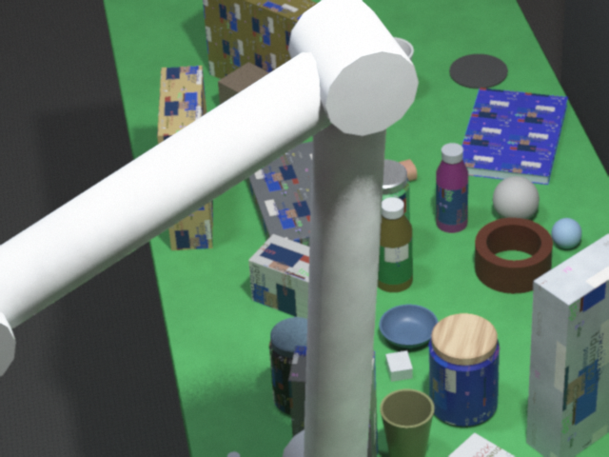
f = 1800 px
Give me the range from the camera to point (444,329). (in meters)
Answer: 2.25
Compared with the coaster at (478,70), is point (304,329) closer to the camera? True or false?
Answer: True.
Estimate how far from the lens the bottle at (395,248) is. (in meters)
Answer: 2.44
